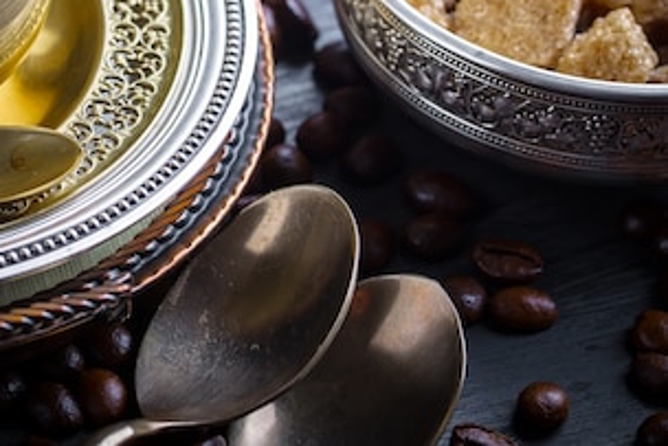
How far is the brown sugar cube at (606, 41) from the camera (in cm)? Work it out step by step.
Edge pixels: (557, 59), (657, 58)
Real size ≈ 2.0 cm
Size in the image = sqrt((657 - 557)^2 + (59 - 58)^2) = 100 px
Focal length ≈ 3330 px
Distance from the camera = focal length * real size / size in the image = 3330 * 2.0 / 100 = 66.6 cm
